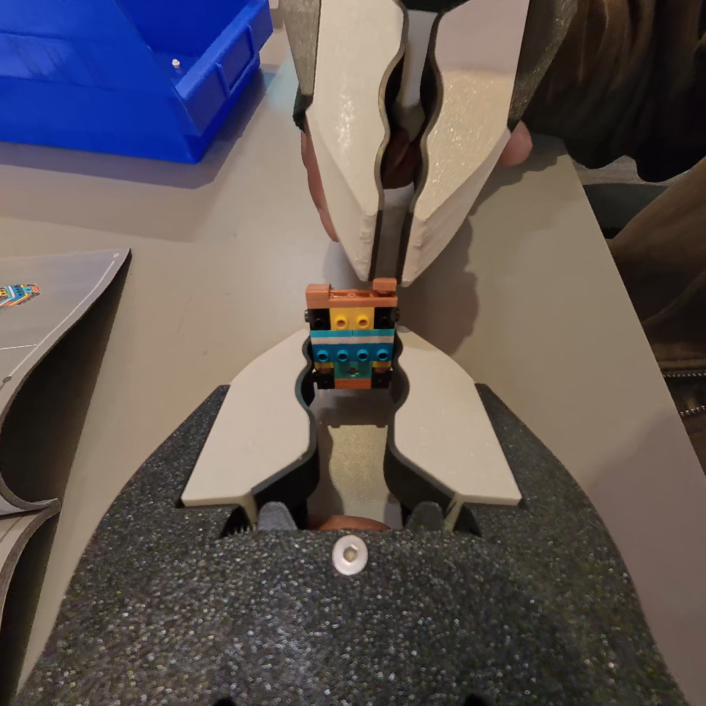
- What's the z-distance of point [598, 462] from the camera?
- Approximately 153 millimeters
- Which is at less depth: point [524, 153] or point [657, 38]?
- Point [524, 153]
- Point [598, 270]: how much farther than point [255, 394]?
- Approximately 121 millimeters
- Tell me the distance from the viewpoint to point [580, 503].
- Approximately 61 millimeters
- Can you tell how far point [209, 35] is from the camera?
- Approximately 323 millimeters
